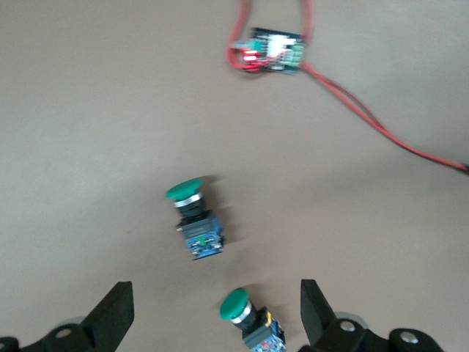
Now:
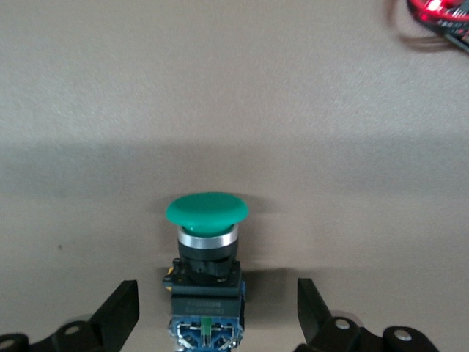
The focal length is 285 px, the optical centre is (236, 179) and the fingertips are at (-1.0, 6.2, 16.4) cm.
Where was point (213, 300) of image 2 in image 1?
[199, 227]
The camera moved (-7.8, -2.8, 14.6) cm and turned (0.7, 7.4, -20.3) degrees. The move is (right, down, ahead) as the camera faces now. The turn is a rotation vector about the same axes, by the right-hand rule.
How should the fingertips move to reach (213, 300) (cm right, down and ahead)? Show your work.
Same point in image 1: (199, 227)
Lens distortion: small
Without the rotation = (199, 227) rotated by (-0.7, -7.4, 20.3) degrees = (146, 209)
Disparity in y = 209 - 300 = -91 px
Pixels from centre = 209 - 179 = 30 px
Depth = (focal length * move down - pixels from centre * move ahead) / disparity = (285 * (-2.8) - 30 * 14.6) / (-91) = (-798 - 438) / (-91) = -1236 / (-91) = 13.6 cm
Right of the camera = (x - centre x) * depth / focal length = (213 - 236) * 13.6 / 285 = -1.1 cm
Down from the camera = (y - centre y) * depth / focal length = (300 - 179) * 13.6 / 285 = 5.8 cm
Offset = (right, down, depth) - fingertips = (-1.1, 5.8, 13.6) - (-1.0, 6.2, 16.4) = (-0.1, -0.4, -2.8) cm
Would closing now pinch that exact spot? maybe
